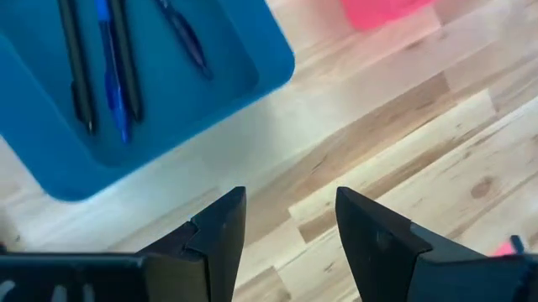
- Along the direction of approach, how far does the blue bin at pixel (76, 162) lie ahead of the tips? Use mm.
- Around 103mm.
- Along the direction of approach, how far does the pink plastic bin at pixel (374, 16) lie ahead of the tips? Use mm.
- Around 217mm.
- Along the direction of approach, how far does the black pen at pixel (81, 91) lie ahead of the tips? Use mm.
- Around 126mm.
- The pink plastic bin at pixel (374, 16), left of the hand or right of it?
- Right.
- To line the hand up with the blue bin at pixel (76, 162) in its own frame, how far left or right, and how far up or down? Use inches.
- 6.5in left, then 1.0in down.
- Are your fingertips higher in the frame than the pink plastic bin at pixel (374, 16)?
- No.
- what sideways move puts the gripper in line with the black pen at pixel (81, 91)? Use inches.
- 6.5in left.
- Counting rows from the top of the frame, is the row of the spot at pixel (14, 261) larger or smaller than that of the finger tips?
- Larger.
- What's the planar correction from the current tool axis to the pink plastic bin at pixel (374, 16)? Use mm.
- 97mm right, then 94mm up.
